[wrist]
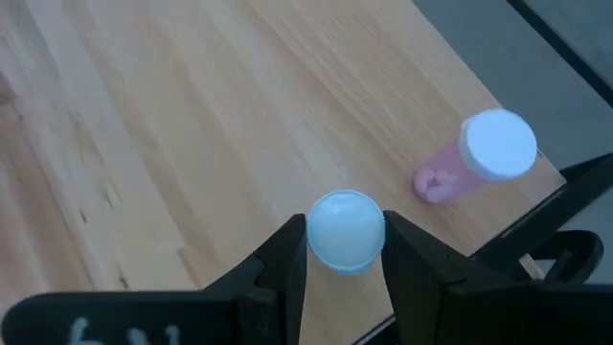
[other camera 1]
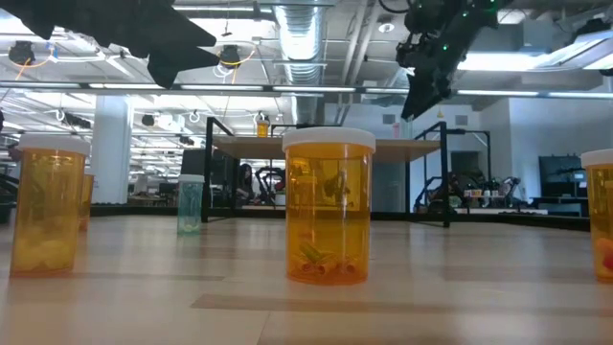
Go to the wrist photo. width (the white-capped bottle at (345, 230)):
26mm
